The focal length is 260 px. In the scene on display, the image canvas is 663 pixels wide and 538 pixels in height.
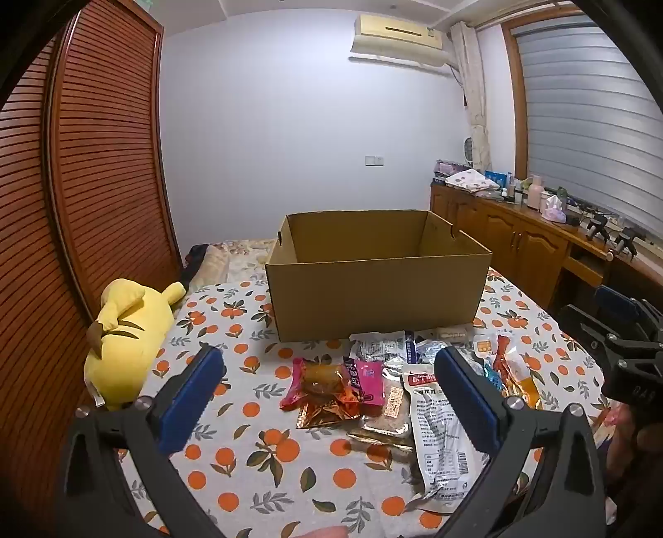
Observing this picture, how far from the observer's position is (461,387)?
8.1 centimetres

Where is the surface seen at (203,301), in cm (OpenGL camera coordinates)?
(-24.3, -5.0, -44.4)

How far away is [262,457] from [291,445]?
0.03m

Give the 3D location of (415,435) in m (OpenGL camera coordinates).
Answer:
(0.078, -0.147, -0.189)

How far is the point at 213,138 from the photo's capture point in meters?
1.71

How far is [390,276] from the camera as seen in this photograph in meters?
0.30

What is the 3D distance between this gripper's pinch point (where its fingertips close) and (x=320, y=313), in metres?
0.19

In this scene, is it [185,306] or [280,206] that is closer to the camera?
[185,306]

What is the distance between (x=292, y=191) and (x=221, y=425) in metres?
2.04

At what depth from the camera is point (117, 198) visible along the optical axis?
25.59 inches

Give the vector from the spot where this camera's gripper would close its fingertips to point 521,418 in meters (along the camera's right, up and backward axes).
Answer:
(0.059, -0.009, 0.079)

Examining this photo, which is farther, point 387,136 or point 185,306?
point 387,136

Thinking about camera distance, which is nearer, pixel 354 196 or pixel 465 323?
pixel 465 323

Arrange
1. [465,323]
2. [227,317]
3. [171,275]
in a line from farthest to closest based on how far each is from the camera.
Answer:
[171,275], [227,317], [465,323]

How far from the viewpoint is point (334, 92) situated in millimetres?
1711

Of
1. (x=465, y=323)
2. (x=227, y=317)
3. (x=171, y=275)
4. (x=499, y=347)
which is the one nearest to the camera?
(x=499, y=347)

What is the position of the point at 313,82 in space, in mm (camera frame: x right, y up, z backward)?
(-133, 1568, -1645)

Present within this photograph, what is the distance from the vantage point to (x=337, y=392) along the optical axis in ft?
0.78

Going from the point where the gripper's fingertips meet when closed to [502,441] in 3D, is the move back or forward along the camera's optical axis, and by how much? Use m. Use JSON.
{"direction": "back", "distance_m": 0.082}

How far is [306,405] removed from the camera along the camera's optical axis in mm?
247

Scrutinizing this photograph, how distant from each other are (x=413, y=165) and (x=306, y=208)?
106.5 cm

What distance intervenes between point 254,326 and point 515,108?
2252mm

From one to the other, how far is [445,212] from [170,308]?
2.16m

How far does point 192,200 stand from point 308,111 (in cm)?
124.7

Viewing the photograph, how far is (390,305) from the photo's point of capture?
0.32m

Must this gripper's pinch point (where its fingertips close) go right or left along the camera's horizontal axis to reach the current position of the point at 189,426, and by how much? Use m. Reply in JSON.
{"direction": "left", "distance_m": 0.050}

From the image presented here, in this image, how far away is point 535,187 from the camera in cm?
122.4
